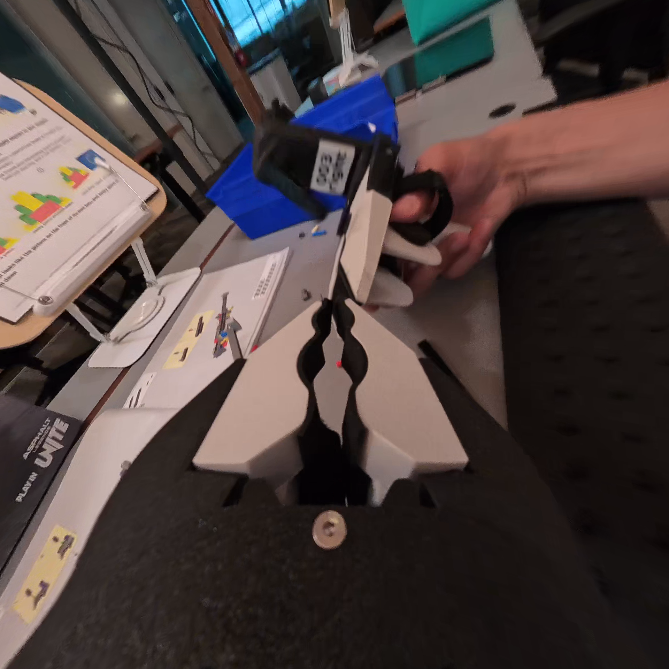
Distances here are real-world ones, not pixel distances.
- How far from pixel (382, 504) is pixel (633, 8)?
- 1062 mm.
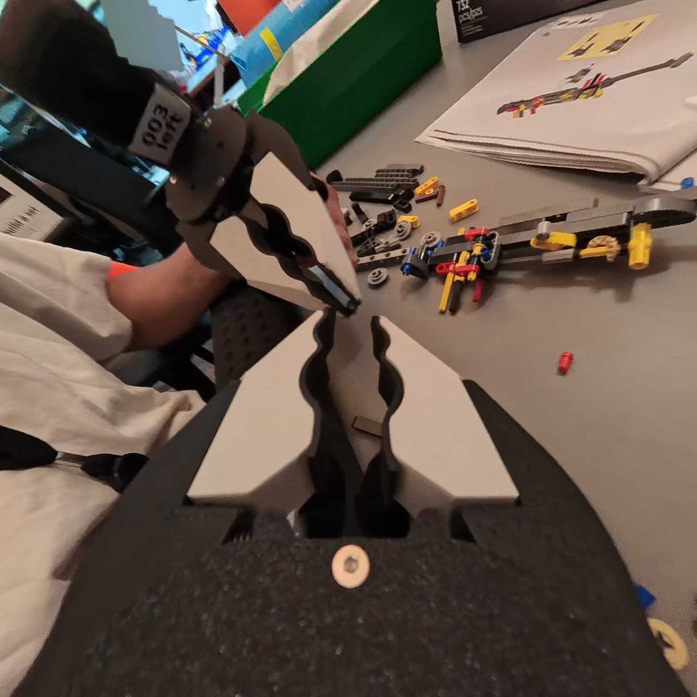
- How far from pixel (80, 181) is pixel (126, 695)?
- 1461 mm.
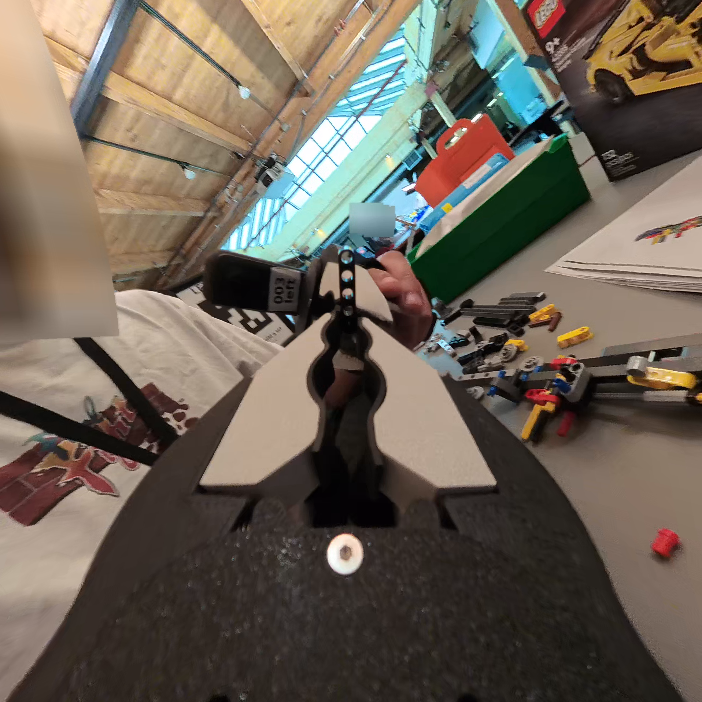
- How far from pixel (277, 645) is pixel (45, 454)?
- 316 mm.
